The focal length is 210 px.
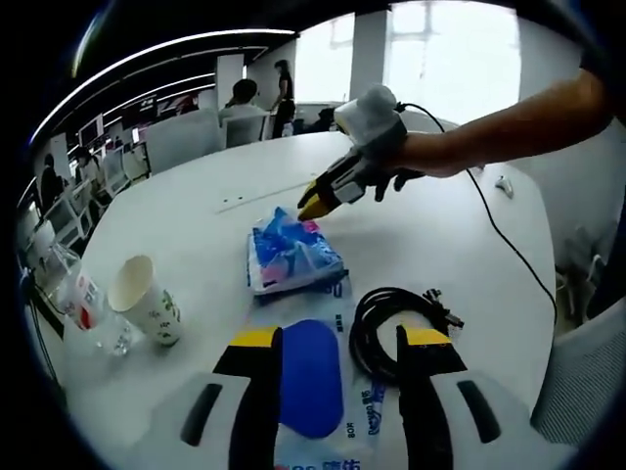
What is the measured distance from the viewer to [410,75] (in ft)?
5.93

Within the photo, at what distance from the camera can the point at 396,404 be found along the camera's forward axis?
130 millimetres

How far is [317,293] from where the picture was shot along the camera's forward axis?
210 mm

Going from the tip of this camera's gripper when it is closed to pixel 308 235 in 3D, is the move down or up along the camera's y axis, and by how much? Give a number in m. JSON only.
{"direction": "up", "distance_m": 0.058}

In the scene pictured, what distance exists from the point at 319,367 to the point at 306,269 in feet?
0.31

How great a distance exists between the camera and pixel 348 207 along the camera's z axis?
1.249 ft

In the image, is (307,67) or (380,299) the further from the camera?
(307,67)

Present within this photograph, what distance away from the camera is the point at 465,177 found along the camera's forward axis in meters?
0.61

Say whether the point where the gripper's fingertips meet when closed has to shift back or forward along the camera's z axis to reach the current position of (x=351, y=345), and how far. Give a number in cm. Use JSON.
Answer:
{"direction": "forward", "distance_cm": 4.5}

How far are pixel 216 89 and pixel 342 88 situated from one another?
11.185ft

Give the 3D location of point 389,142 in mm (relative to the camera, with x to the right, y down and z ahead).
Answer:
(66, -114, 214)

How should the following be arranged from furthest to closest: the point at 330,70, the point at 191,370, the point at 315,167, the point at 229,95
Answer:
the point at 229,95
the point at 330,70
the point at 315,167
the point at 191,370

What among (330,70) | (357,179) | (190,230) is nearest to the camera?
(357,179)

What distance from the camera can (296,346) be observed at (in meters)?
0.17

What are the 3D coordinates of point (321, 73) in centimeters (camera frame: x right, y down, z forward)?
(-20.4, -294.3, 276.3)

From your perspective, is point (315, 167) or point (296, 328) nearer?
point (296, 328)

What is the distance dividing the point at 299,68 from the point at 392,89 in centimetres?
227.7

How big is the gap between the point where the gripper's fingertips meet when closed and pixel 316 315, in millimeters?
75

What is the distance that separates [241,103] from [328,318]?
183.8 centimetres

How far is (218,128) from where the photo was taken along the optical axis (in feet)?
3.00

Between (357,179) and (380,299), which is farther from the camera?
(357,179)

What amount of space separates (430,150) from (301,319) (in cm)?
22.9

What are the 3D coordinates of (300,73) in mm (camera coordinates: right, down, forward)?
(-638, -3319, 3081)

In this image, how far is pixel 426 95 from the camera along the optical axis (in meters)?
1.80

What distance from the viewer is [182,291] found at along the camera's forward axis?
211 mm

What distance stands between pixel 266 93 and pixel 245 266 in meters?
5.43

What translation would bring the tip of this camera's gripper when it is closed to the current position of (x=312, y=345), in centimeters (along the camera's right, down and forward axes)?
(-1.6, 4.2, 4.4)
